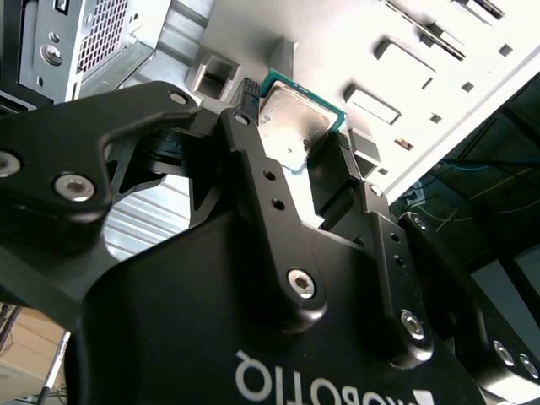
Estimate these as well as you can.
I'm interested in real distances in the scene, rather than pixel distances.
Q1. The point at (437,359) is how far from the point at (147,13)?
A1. 30.9cm

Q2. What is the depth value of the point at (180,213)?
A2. 45.0cm

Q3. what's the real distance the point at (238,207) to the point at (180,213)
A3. 37.8cm

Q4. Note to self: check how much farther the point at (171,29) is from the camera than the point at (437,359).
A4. 21.7cm

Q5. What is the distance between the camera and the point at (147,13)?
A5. 27.4cm

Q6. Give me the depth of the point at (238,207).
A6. 8.8cm

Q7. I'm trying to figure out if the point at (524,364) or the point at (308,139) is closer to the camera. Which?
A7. the point at (524,364)

